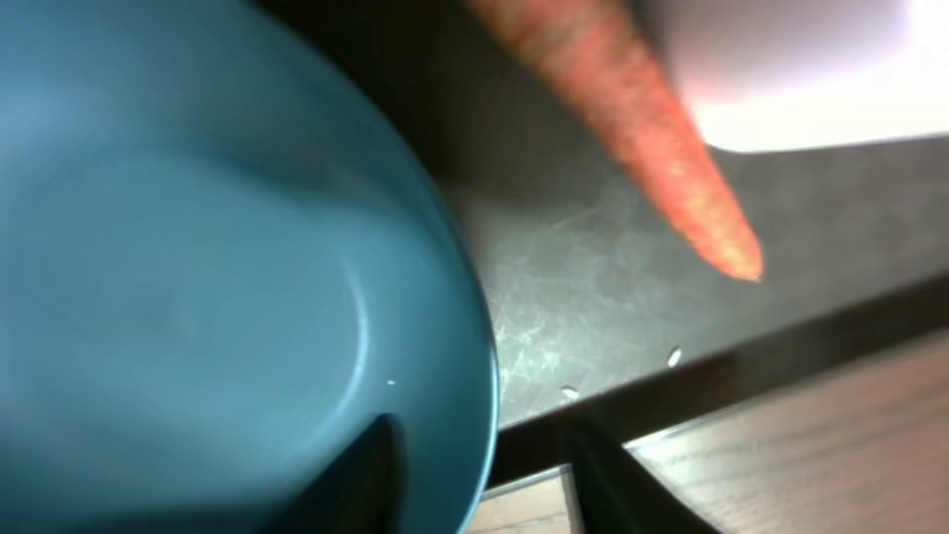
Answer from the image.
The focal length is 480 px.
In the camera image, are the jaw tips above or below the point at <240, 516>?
above
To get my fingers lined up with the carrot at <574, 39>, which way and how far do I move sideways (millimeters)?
right by 24 millimeters
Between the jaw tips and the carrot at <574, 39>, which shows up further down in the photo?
the jaw tips
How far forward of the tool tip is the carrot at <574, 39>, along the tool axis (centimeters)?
5.7 centimeters
